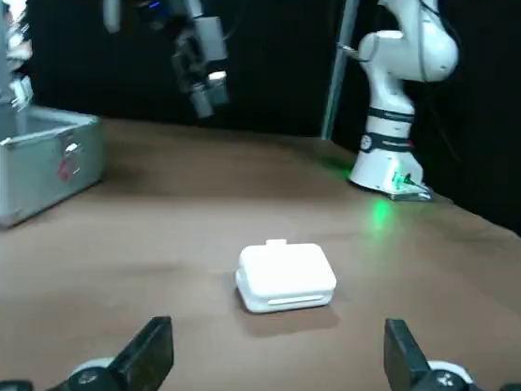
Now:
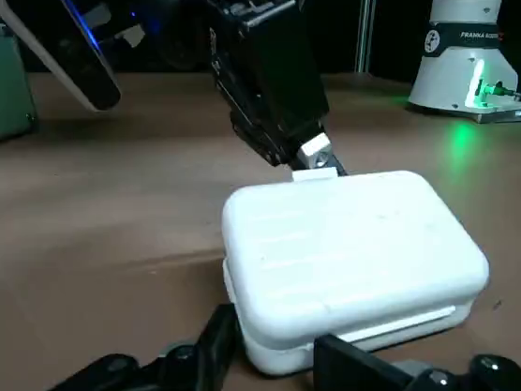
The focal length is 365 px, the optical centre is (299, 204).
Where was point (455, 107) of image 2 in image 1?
[378, 187]
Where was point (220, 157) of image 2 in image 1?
[223, 214]
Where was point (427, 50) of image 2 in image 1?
[363, 147]
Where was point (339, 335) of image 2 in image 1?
[280, 298]
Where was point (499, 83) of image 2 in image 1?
[408, 175]
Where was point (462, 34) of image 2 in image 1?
[383, 142]
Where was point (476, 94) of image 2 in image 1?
[392, 180]
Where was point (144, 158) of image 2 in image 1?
[178, 210]
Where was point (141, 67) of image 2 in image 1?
[148, 118]
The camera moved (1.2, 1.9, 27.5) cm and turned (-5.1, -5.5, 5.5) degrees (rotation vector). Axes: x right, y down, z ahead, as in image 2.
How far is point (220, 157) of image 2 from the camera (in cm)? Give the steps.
Same point in image 1: (223, 214)
Lens distortion: small
Without the rotation = (223, 214) rotated by (5.1, 5.5, -5.5) degrees = (259, 187)
Shift in x = 259 - 220 = 39 px
Pixels from centre = 259 - 299 = -40 px
Depth = (focal length × move right - pixels from centre × move ahead) / shift = (365 × 1.2 - (-40) × 27.5) / 39 = (438 - (-1100)) / 39 = 1538 / 39 = 39.4 cm
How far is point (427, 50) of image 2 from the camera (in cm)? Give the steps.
Same point in image 1: (363, 147)
Lens distortion: small
Without the rotation = (363, 147) rotated by (5.1, 5.5, -5.5) degrees = (394, 104)
Shift in y = 104 - 50 = 54 px
Pixels from centre = 104 - 204 = -100 px
Depth = (focal length × move down - pixels from centre × move ahead) / shift = (365 × 1.9 - (-100) × 27.5) / 54 = (693.5 - (-2750)) / 54 = 3443.5 / 54 = 63.8 cm
